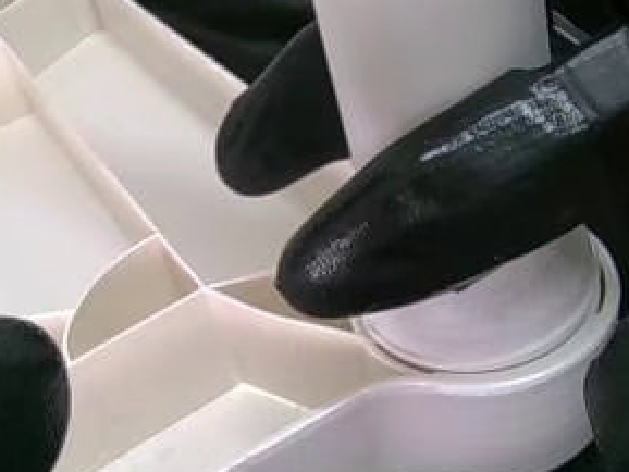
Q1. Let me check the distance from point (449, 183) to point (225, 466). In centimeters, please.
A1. That's roughly 5.0 centimeters.

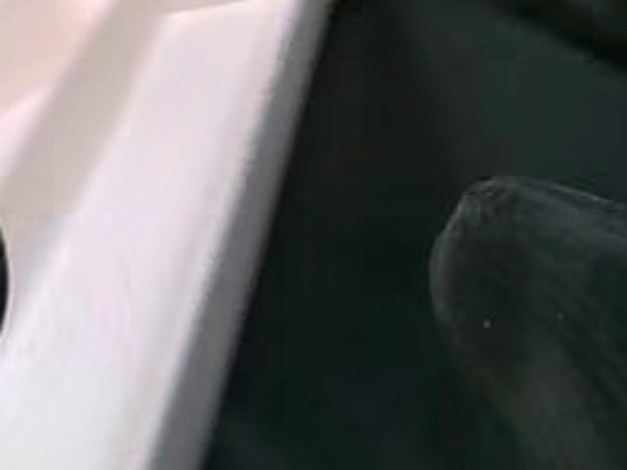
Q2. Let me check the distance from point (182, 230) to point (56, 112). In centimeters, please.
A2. That's roughly 5.0 centimeters.

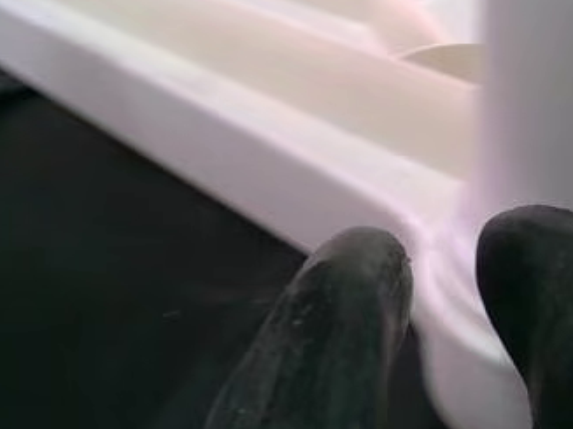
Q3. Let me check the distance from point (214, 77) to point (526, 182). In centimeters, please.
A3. That's roughly 11.2 centimeters.

